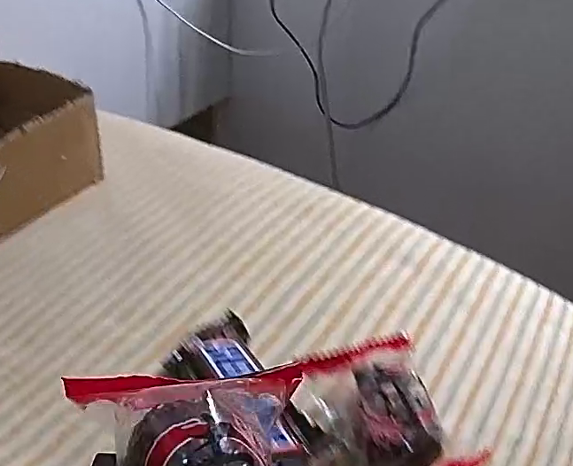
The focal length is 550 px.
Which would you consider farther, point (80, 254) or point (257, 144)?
point (257, 144)

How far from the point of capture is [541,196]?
59.6 centimetres

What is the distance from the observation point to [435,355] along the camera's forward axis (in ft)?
0.826

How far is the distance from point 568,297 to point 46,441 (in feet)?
2.058

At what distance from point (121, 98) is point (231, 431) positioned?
1.893 ft

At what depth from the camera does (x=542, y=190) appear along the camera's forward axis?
591mm

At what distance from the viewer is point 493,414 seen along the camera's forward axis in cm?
22.7

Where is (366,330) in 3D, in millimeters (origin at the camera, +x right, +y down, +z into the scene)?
(39, 46, 261)

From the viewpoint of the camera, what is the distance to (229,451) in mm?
94

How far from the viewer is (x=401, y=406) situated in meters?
0.191

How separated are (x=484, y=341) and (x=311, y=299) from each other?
0.304 ft

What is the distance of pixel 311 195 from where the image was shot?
1.143 feet

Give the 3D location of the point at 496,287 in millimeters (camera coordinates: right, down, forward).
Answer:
(121, 27, 296)

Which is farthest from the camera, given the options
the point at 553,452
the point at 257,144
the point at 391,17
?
the point at 257,144

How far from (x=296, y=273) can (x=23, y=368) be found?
14.7 cm

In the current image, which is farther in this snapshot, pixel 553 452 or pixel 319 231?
pixel 319 231

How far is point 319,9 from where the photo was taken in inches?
24.94

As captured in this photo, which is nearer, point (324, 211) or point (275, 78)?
point (324, 211)

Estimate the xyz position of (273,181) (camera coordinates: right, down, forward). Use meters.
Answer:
(-0.008, -0.034, 0.359)

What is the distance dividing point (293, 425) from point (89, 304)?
124mm

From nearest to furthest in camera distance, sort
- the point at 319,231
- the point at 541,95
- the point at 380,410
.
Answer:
the point at 380,410, the point at 319,231, the point at 541,95

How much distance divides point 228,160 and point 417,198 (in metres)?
0.377

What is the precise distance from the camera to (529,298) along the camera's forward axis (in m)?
0.291
